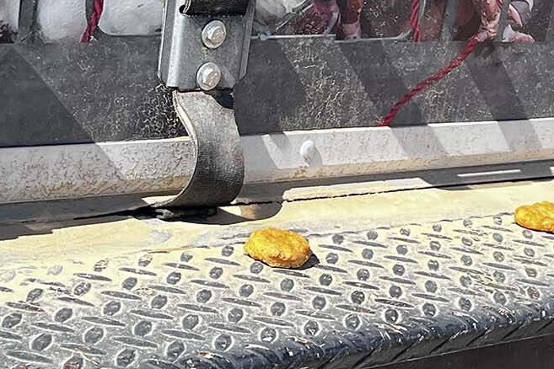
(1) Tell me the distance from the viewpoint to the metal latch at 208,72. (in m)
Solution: The metal latch at 208,72 sits about 1.50 meters away.
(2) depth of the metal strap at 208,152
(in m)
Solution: 1.51 meters or so.
